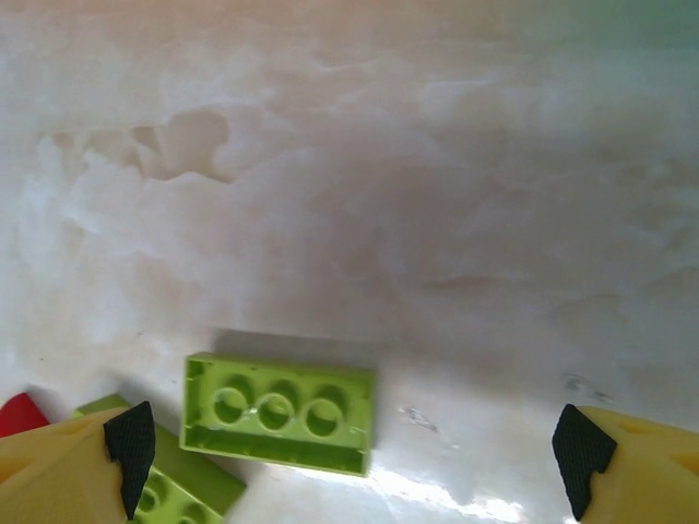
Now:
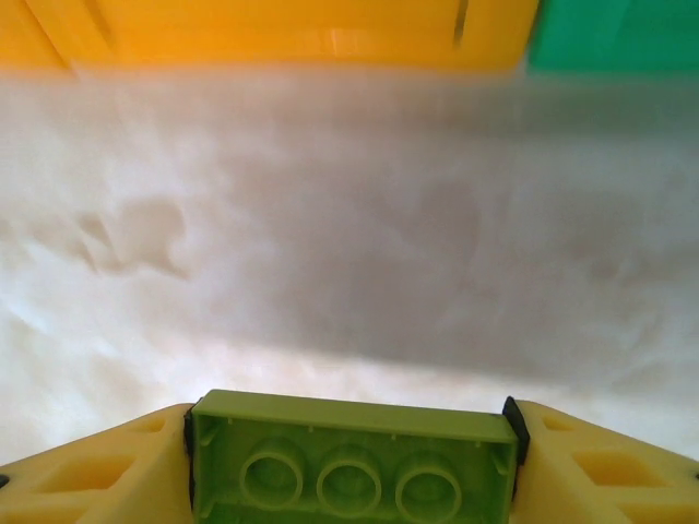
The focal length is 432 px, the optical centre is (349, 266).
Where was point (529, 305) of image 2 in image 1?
[556, 211]
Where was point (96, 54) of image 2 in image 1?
out of view
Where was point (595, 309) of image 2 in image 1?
[624, 216]
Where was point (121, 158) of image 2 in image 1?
[175, 73]
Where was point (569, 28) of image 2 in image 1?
out of view
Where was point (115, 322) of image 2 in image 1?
[159, 225]
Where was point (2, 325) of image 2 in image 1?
[57, 227]
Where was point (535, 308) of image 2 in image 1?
[563, 214]
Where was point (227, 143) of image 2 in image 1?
[273, 58]
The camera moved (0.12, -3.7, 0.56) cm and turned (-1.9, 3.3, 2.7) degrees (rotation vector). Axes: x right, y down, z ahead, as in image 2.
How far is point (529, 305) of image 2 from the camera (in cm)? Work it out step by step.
Match in image 1: (556, 211)
Lens distortion: small
Corrected for the turn = (556, 211) rotated by (1.9, -3.3, -2.7) degrees = (524, 189)
Disparity in y = 189 - 305 = -116 px
Pixels from centre = 189 - 266 = -77 px
Depth = (focal length * move down - pixels from centre * move ahead) / disparity = (432 * (-3.7) - (-77) * 0.56) / (-116) = (-1598.4 - (-43.12)) / (-116) = -1555.28 / (-116) = 13.4 cm
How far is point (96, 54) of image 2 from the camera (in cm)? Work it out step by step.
Match in image 1: out of view, so can't triangulate
Estimated depth: about 11.2 cm
